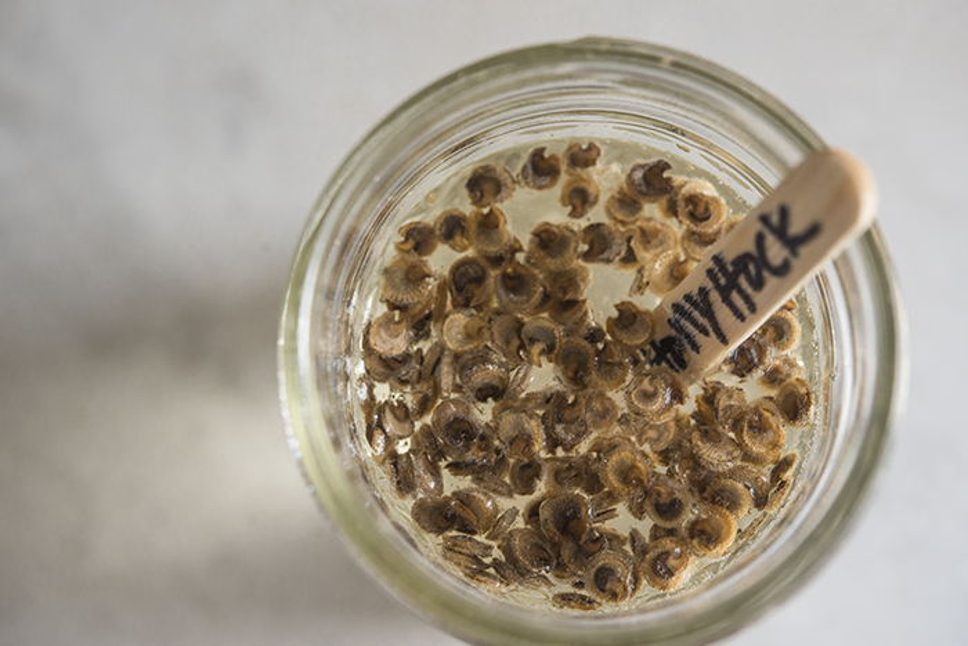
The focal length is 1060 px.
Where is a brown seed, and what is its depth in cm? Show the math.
Pixel: (761, 433)
Edges: (758, 400), (764, 462)
Apparent span = sqrt((764 - 758)^2 + (462 - 400)^2) = 62 px
Real span ≈ 1.0 cm
Depth = focal length * real span / apparent span = 1060 * 1.0 / 62 = 17.1 cm
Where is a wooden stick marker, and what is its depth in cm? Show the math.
Pixel: (764, 263)
Edges: (653, 363), (863, 166)
Apparent span = sqrt((863 - 653)^2 + (363 - 166)^2) = 288 px
Real span ≈ 3.9 cm
Depth = focal length * real span / apparent span = 1060 * 3.9 / 288 = 14.4 cm
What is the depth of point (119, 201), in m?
0.238
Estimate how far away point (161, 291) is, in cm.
23.4
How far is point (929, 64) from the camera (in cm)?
24.1
